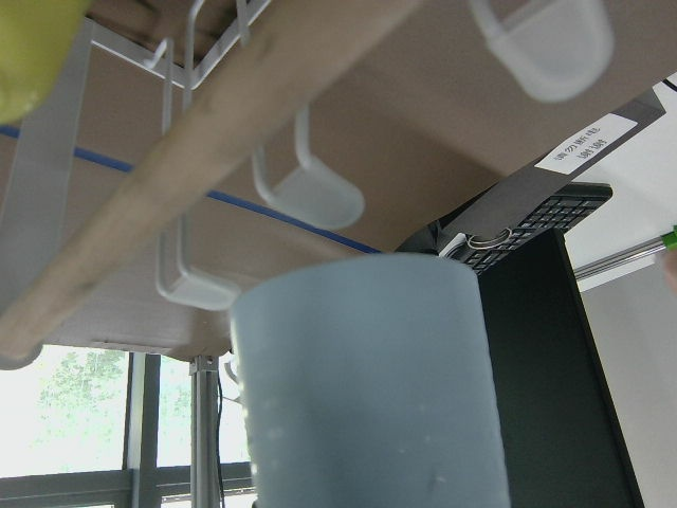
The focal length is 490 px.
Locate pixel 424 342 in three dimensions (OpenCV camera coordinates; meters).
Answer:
(0.018, 0.019, 0.102)

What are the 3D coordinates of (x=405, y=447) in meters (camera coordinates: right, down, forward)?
(0.013, 0.038, 0.095)

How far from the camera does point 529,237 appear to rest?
729 mm

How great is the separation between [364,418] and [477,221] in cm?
49.6

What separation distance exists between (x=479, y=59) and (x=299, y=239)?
0.237m

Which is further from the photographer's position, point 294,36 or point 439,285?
point 439,285

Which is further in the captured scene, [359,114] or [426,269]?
[359,114]

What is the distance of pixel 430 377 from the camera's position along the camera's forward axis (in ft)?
0.329

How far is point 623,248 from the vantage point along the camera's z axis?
0.859 meters

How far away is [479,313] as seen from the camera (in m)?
0.120

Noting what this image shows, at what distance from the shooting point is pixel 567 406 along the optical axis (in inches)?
15.74

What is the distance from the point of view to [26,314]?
0.135m

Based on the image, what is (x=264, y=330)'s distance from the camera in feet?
0.356

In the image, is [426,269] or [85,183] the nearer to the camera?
[426,269]

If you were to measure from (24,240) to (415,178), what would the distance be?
29.6 cm

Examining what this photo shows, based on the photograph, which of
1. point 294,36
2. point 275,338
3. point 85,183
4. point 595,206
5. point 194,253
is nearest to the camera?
point 294,36

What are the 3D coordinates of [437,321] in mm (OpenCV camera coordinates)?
(21, 15, 106)

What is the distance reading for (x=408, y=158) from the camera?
1.250ft

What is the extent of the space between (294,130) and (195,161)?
0.254 metres

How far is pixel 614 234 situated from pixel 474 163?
0.533m

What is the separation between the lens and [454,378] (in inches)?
4.07

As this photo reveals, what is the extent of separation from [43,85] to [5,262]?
103 mm

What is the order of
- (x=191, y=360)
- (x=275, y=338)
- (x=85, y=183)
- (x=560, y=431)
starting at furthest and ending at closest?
(x=191, y=360) → (x=560, y=431) → (x=85, y=183) → (x=275, y=338)
